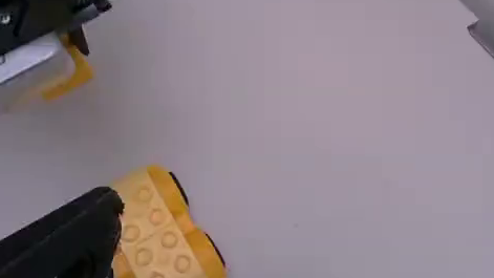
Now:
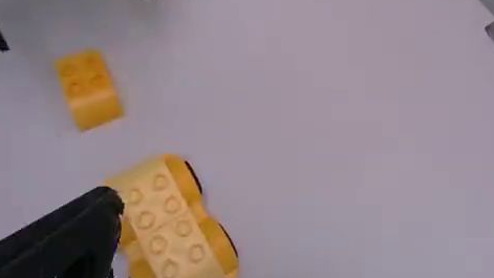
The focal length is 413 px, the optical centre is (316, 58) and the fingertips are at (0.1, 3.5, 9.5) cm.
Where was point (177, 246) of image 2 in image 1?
[163, 257]
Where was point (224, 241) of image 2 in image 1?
[211, 251]
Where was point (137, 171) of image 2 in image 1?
[121, 184]
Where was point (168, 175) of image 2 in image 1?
[152, 187]
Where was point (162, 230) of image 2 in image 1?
[147, 242]
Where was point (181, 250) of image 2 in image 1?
[167, 261]
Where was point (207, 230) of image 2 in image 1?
[192, 240]
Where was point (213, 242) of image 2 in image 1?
[199, 253]
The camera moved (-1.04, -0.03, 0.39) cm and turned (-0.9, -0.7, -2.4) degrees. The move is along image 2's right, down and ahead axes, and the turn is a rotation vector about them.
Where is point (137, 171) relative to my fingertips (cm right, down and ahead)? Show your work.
In image 1: (121, 184)
Lens distortion: small
Corrected for the turn = (121, 184) rotated by (0.9, 0.7, 2.4) degrees = (123, 168)
Shift in x = 123 - 137 = -14 px
Pixels from centre = 123 - 316 = -193 px
Depth = (focal length * move right - pixels from centre * move ahead) / shift = (413 * (-1.04) - (-193) * 0.39) / (-14) = (-429.52 - (-75.27)) / (-14) = -354.25 / (-14) = 25.3 cm
Right of the camera = (x - centre x) * depth / focal length = (137 - 316) * 25.3 / 413 = -11.0 cm
Down from the camera = (y - centre y) * depth / focal length = (171 - 58) * 25.3 / 413 = 6.9 cm
Offset = (right, down, depth) - fingertips = (-11.0, 6.9, 25.3) - (0.1, 3.5, 9.5) = (-11.1, 3.4, 15.8) cm
Would closing now pinch that exact spot? no
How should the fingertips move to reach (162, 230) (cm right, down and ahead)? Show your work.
In image 1: (147, 242)
Lens distortion: small
Corrected for the turn = (147, 242) rotated by (0.9, 0.7, 2.4) degrees = (147, 226)
Shift in x = 147 - 162 = -15 px
Pixels from centre = 147 - 316 = -169 px
Depth = (focal length * move right - pixels from centre * move ahead) / shift = (413 * (-1.04) - (-169) * 0.39) / (-15) = (-429.52 - (-65.91)) / (-15) = -363.61 / (-15) = 24.2 cm
Right of the camera: about -9.2 cm
Down from the camera: about 10.2 cm
Offset = (right, down, depth) - fingertips = (-9.2, 10.2, 24.2) - (0.1, 3.5, 9.5) = (-9.3, 6.7, 14.7) cm
Would closing now pinch that exact spot? no
